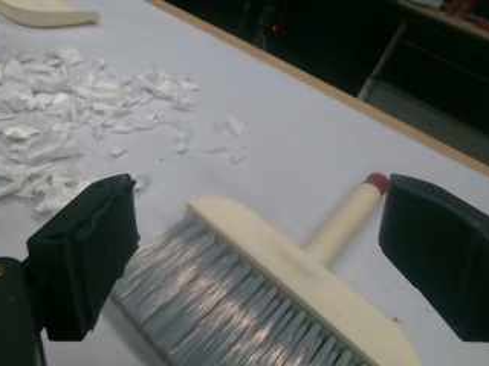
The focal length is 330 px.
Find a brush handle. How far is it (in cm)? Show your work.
Pixel: (347, 218)
Endpoints: (338, 208), (360, 227)
Apparent size = √((360 − 338)² + (227 − 208)²) = 29 px
Actual size ≈ 2.3 cm
Distance from the camera = focal length × actual size / apparent size = 330 × 2.3 / 29 = 26.2 cm
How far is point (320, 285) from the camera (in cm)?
18.9
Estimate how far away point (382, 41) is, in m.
1.496
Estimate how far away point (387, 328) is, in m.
0.179
